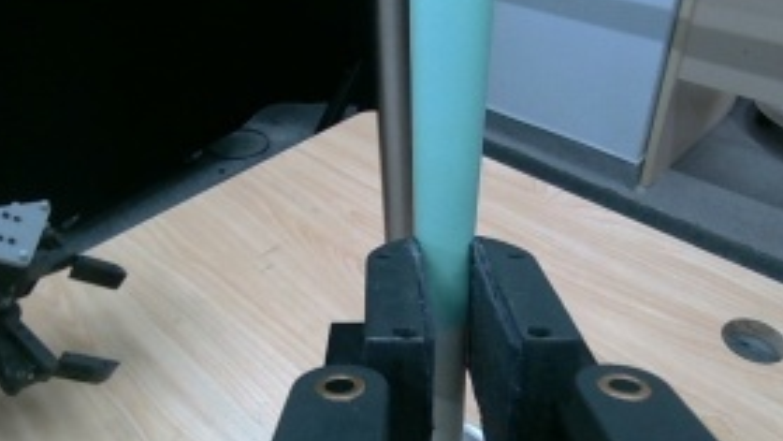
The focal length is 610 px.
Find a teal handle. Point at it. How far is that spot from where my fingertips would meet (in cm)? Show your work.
Where the fingertips would meet: pixel (440, 285), depth ≈ 11.2 cm
Teal handle: pixel (453, 172), depth ≈ 9.1 cm
Forward = object depth - fingertip depth = 9.1 - 11.2 = -2.1 cm
Right of the fingertips ≈ 0.0 cm
Down from the fingertips ≈ -1.8 cm
Straight-line distance = √(forward² + right² + down²) = √((-2.1)² + 0.0² + (-1.8)²) = 2.8 cm
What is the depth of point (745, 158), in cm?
178.2
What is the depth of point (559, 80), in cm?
172.0
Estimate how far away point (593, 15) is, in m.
1.56
